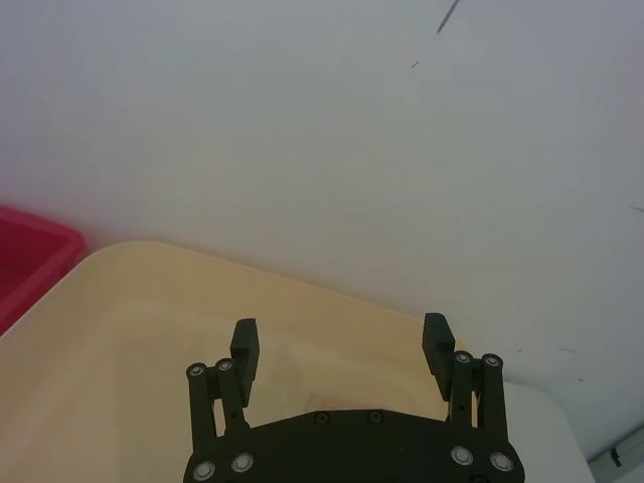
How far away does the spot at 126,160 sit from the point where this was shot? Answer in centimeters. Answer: Approximately 32.9 cm
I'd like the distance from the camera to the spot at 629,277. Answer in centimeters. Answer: Approximately 32.5 cm
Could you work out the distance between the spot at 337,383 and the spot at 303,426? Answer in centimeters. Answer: Approximately 25.7 cm
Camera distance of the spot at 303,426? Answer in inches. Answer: Approximately 4.3 in
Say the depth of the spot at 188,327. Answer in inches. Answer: Approximately 14.1 in
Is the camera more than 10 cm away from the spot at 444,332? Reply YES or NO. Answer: YES
